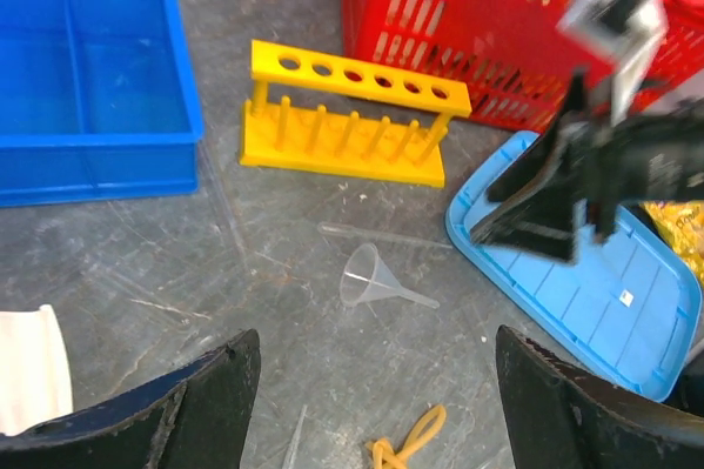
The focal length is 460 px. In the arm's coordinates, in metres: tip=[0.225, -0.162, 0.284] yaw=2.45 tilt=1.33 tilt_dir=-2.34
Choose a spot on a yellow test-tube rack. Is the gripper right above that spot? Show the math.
Yellow test-tube rack: at (286, 136)
Where the gripper would land: (277, 443)
Gap right in the image ≈ -0.024 m
Gap up in the image ≈ 0.308 m
Image right, in the arm's axes = (cos(yaw), sin(yaw)) = (cos(2.45), sin(2.45)) = (-0.770, 0.638)
Image up, in the arm's axes = (-sin(yaw), cos(yaw)) = (-0.638, -0.770)
Move = gap right × image right + gap up × image up = -0.024 × (-0.770, 0.638) + 0.308 × (-0.638, -0.770) = (-0.178, -0.252) m
Target = tip + move = (0.225, -0.162) + (-0.178, -0.252) = (0.047, -0.414) m
Distance to move = √((-0.178)² + (-0.252)²) = 0.309 m
Lined up (within 0.02 m)? 0.309 ≥ 0.02, so no
